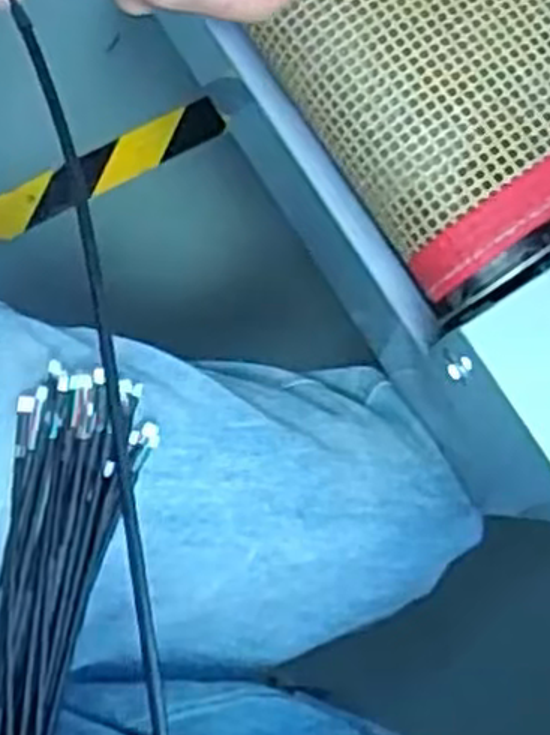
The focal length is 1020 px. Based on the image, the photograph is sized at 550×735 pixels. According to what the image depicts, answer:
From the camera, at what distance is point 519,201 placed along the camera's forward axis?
1.311 feet

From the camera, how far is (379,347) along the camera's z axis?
1.945 ft

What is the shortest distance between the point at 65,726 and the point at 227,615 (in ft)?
0.28

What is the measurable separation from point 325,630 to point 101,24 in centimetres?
67.7

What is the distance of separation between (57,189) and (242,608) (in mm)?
580

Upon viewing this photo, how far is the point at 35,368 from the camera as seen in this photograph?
1.590 feet

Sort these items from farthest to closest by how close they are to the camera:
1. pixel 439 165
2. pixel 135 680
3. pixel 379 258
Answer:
pixel 135 680
pixel 379 258
pixel 439 165

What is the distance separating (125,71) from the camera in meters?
1.01

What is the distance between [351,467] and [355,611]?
0.07m

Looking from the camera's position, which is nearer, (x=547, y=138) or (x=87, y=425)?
(x=547, y=138)

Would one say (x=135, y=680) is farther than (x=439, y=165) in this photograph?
Yes

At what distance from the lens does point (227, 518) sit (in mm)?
490

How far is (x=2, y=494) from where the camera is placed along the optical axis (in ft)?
1.52

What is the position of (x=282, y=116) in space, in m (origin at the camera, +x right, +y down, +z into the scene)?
(0.003, -0.115, 0.459)

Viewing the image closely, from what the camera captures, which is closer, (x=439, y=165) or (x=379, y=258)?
(x=439, y=165)

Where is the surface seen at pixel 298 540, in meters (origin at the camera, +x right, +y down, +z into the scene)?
(0.011, 0.079, 0.498)

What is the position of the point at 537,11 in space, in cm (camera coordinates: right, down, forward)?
(11.3, -15.2, 41.9)

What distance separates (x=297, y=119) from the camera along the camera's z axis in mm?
455

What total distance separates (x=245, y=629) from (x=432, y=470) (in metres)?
0.12

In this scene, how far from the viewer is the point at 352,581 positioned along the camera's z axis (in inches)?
20.48

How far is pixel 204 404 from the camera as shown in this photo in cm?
50.5

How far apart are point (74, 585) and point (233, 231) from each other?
1.902ft

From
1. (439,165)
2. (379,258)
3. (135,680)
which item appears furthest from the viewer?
(135,680)
